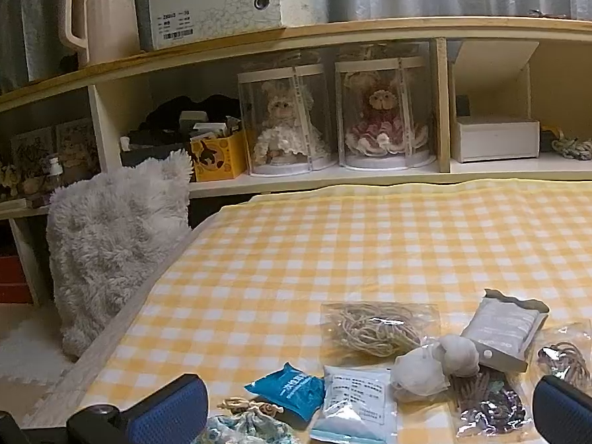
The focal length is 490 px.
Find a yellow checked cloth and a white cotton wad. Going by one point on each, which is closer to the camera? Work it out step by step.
Yellow checked cloth: pixel (233, 311), depth ≈ 54.7 cm
White cotton wad: pixel (457, 353), depth ≈ 41.3 cm
Compare the depths: 41.3 < 54.7
Answer: white cotton wad
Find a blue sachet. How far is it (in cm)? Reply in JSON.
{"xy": [292, 388], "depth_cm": 40.8}
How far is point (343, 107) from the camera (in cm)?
95.1
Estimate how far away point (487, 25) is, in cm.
75.6
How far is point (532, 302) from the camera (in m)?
0.53
